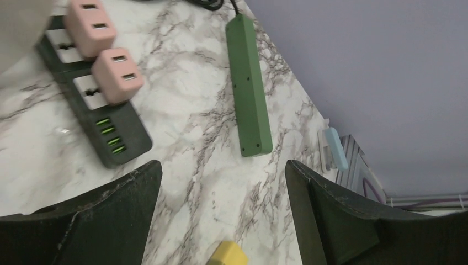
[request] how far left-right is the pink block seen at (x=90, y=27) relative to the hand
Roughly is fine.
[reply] left: 0.12 m
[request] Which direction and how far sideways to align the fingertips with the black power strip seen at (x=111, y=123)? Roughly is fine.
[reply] left: 0.12 m
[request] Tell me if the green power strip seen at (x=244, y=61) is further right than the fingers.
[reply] yes
